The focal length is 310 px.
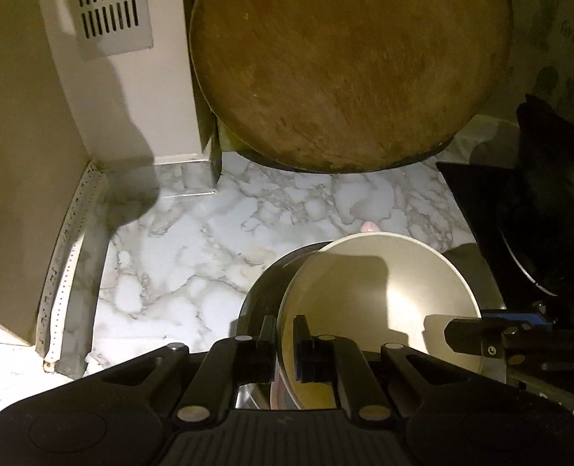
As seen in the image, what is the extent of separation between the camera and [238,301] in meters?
0.307

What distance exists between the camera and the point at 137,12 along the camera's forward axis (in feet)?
0.673

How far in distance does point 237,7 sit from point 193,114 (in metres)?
0.130

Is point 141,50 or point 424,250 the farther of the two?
point 141,50

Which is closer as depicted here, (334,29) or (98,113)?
(334,29)

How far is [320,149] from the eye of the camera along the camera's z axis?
383 mm

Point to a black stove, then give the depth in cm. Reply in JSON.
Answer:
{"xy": [507, 205], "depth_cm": 40.0}

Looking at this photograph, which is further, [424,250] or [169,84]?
[169,84]

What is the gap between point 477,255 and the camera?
1.186 feet

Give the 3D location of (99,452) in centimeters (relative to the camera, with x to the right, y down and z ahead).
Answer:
(-3.5, 4.0, 3.9)

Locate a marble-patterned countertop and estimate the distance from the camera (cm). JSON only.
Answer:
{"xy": [214, 238], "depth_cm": 35.1}

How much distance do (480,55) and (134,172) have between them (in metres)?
0.446

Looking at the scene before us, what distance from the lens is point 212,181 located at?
1.255 ft

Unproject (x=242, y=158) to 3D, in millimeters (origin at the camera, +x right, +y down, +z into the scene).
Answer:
(-63, -107, 436)

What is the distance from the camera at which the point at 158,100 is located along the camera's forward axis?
289 millimetres

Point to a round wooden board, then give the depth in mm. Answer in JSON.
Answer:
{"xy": [350, 69], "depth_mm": 289}

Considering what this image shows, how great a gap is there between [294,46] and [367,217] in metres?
0.223

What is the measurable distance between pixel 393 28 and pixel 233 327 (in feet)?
1.109

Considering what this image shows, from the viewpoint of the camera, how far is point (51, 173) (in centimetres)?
23.8

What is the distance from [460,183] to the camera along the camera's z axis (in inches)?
17.21
